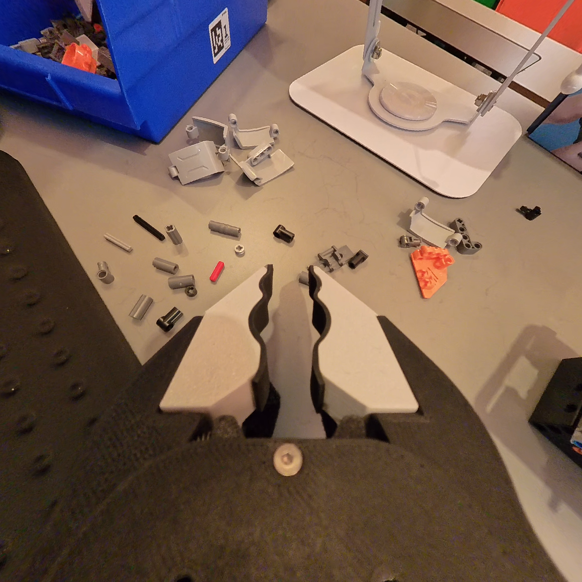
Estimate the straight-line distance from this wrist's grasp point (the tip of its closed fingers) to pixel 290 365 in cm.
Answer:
6.4

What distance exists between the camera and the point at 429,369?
73 mm

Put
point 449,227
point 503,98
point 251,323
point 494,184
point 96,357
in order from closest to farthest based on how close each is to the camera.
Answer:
point 251,323, point 96,357, point 449,227, point 494,184, point 503,98

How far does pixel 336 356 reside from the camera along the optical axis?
3.04 inches

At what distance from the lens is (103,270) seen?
16.8cm

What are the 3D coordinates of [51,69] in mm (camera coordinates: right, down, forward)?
(-174, -161, 177)

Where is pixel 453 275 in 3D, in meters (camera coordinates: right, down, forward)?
(0.129, -0.013, 0.193)

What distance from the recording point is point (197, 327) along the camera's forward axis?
87 millimetres

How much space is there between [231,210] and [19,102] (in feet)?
0.80

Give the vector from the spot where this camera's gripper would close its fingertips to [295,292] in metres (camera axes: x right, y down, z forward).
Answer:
(0.003, 0.016, 0.027)

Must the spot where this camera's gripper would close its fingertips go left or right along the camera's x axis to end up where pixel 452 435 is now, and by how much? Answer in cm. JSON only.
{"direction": "right", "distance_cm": 3.8}

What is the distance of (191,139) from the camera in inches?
9.17

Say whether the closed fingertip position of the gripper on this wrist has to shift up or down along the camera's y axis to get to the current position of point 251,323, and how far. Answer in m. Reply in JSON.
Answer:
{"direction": "down", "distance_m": 0.027}

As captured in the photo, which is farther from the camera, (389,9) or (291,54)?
(389,9)

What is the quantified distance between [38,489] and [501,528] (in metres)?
0.17

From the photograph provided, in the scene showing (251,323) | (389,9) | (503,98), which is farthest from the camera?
(389,9)

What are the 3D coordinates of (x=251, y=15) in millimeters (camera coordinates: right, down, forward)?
(-46, -322, 286)

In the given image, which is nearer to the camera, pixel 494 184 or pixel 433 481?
pixel 433 481

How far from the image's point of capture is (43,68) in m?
0.18

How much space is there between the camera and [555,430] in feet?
0.46

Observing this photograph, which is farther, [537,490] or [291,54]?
[291,54]

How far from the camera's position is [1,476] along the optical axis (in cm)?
11.0

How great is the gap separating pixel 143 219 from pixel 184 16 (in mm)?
165

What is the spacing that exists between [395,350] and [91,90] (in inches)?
10.32

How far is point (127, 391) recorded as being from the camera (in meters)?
0.07

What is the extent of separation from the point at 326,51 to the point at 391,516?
1.432ft

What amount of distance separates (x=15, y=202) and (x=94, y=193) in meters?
0.05
